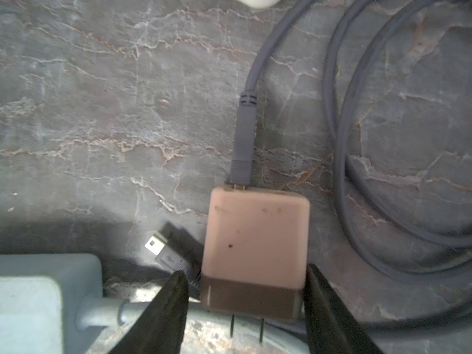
In the plane at right angles to the fingers, the tool must move to align with the pink charger near (x=256, y=246) by 0.6 cm to the right and 1.9 cm up.
